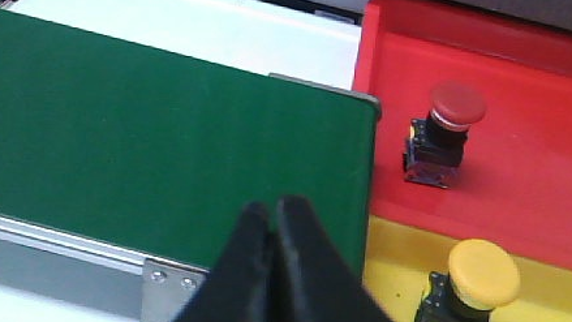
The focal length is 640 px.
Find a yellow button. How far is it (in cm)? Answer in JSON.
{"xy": [484, 271], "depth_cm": 33.7}
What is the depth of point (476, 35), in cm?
58.5
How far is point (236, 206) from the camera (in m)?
0.35
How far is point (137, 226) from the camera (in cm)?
33.2
